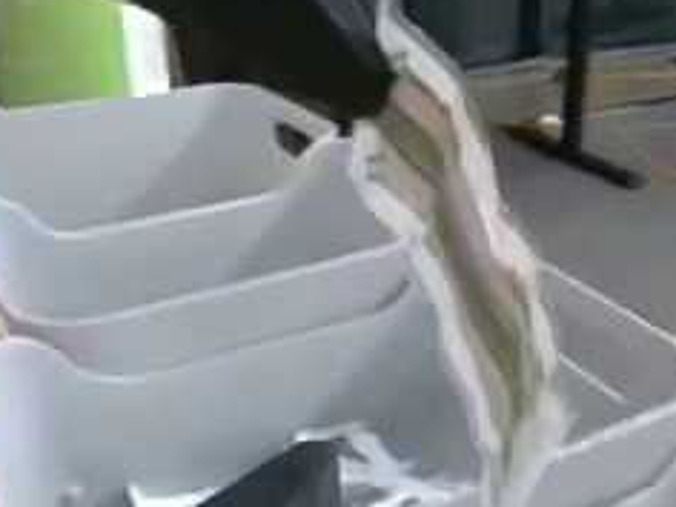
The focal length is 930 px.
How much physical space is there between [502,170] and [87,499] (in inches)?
122.61

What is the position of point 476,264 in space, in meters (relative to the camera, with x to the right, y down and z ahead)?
(0.021, 0.002, 0.135)

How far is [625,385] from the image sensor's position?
300 mm

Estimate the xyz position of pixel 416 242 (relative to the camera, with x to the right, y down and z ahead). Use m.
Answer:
(0.013, -0.002, 0.151)

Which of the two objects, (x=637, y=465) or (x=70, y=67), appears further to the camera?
(x=70, y=67)

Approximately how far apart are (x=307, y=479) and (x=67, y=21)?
1.815ft

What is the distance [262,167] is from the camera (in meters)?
0.58

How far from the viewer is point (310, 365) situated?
35.2 cm

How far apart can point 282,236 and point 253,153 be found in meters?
0.12

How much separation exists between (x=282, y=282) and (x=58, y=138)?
268 millimetres

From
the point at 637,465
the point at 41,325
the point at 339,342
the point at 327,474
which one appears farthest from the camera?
the point at 339,342

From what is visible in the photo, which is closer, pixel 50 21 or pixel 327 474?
pixel 327 474

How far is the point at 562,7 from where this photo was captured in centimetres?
445.9

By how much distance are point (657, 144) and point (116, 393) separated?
3467mm

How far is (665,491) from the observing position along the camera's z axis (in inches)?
10.06

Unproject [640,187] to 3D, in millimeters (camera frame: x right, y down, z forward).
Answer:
(1050, -230, 3134)

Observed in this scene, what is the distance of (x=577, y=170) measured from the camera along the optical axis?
3314 millimetres

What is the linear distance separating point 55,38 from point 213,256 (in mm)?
212

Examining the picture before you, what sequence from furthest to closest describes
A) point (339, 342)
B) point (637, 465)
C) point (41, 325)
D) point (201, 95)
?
point (201, 95) → point (339, 342) → point (41, 325) → point (637, 465)

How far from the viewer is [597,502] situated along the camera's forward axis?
245 millimetres

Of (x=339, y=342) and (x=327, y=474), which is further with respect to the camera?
(x=339, y=342)

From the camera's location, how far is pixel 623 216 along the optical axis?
113.90 inches

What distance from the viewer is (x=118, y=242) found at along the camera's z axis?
450 millimetres
